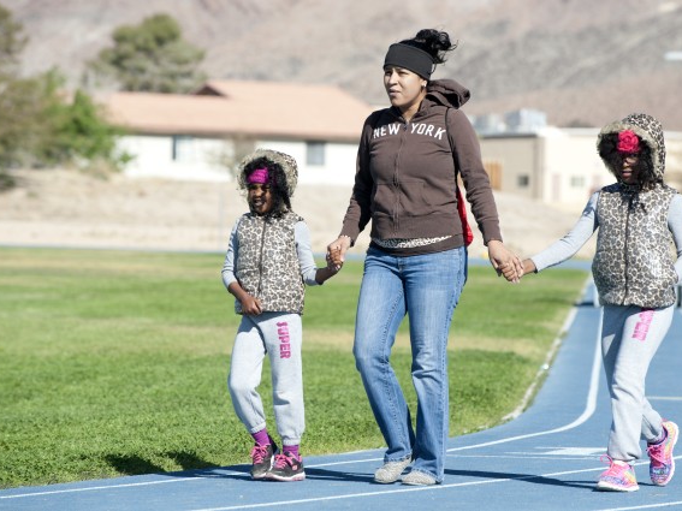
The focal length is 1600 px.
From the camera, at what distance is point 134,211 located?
6988 cm

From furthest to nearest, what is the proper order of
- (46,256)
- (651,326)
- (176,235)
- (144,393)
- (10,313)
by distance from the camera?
(176,235)
(46,256)
(10,313)
(144,393)
(651,326)

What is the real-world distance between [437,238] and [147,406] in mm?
5708

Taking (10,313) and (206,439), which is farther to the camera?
(10,313)

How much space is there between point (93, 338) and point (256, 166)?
41.7 ft

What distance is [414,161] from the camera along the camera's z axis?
8.44 metres

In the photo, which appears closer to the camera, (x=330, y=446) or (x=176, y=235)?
(x=330, y=446)

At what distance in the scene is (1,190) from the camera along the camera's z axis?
70094 mm

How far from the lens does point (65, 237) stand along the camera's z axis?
63.3 metres

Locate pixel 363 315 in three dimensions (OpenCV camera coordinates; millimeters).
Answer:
(121, 320, 8493)

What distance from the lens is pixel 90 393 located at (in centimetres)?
1467

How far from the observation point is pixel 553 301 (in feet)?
107

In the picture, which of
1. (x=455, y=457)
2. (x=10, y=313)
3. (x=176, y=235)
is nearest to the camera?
(x=455, y=457)

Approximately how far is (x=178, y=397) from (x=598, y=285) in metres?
6.51

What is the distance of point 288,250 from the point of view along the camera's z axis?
901 cm

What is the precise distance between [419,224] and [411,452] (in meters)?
1.32

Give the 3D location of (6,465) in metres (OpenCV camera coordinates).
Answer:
(-2.08, 1.31, 9.94)

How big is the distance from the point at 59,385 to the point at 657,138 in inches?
330

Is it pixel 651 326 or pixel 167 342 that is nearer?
pixel 651 326

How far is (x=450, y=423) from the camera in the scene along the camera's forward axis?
12912 millimetres

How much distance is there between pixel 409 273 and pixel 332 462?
200 centimetres

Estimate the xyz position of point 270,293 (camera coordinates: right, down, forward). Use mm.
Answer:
(-395, 214, 8880)

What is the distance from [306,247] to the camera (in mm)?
9038
